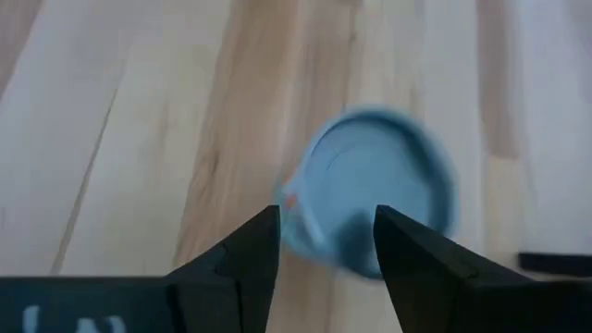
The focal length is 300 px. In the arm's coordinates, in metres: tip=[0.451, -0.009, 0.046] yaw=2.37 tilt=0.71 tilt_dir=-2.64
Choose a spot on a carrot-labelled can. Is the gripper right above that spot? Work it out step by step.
Carrot-labelled can: at (379, 186)
Spot straight below the gripper: (328, 220)
Gap right in the image ≈ 0.018 m
Gap up in the image ≈ 0.012 m
Image right, in the arm's axes = (cos(yaw), sin(yaw)) = (cos(2.37), sin(2.37)) = (-0.717, 0.697)
Image up, in the arm's axes = (-sin(yaw), cos(yaw)) = (-0.697, -0.717)
Move = gap right × image right + gap up × image up = 0.018 × (-0.717, 0.697) + 0.012 × (-0.697, -0.717) = (-0.021, 0.004) m
New position = tip + move = (0.451, -0.009) + (-0.021, 0.004) = (0.430, -0.005) m
Length of the move = √((-0.021)² + 0.004²) = 0.021 m
Lined up (within 0.02 m)? 0.021 ≥ 0.02, so no
